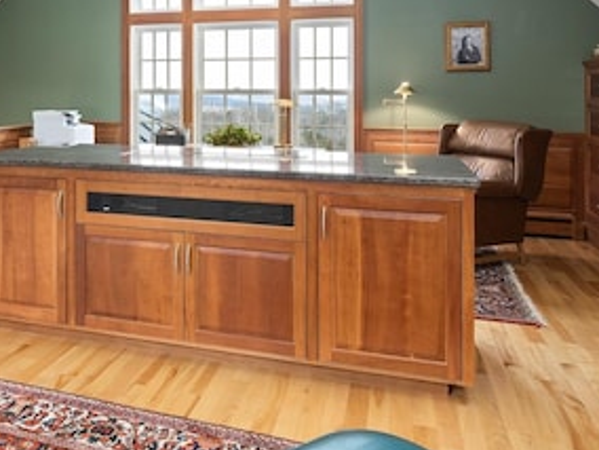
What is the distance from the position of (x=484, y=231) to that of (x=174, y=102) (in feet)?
11.0

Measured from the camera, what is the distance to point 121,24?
21.2ft

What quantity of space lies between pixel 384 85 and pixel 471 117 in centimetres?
82

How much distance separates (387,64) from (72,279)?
161 inches

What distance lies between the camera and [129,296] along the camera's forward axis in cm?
310

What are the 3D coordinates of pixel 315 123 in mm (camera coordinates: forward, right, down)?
(6502, 136, -1014)

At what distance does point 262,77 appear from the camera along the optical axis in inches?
255

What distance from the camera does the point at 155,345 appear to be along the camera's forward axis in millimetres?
3224

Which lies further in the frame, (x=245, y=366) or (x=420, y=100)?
(x=420, y=100)

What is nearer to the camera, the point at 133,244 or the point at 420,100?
the point at 133,244

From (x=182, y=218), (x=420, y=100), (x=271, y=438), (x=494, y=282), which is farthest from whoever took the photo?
(x=420, y=100)

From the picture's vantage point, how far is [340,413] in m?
2.74

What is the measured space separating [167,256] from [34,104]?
15.0 feet

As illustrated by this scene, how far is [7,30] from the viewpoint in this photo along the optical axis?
21.7 feet

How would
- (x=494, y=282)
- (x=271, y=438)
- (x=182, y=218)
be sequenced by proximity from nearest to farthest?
1. (x=271, y=438)
2. (x=182, y=218)
3. (x=494, y=282)

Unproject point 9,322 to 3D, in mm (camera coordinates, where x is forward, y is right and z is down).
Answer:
(3375, -1550, 521)

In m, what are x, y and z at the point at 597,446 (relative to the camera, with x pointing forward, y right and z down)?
(2.61, 1.02, 0.75)

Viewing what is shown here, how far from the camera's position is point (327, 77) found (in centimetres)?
641

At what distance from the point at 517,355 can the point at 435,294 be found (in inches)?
34.4

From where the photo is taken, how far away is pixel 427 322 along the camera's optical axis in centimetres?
282

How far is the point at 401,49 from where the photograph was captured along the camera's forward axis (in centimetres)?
622

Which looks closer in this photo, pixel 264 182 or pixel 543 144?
pixel 264 182

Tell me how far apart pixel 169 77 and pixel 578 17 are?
12.5 feet
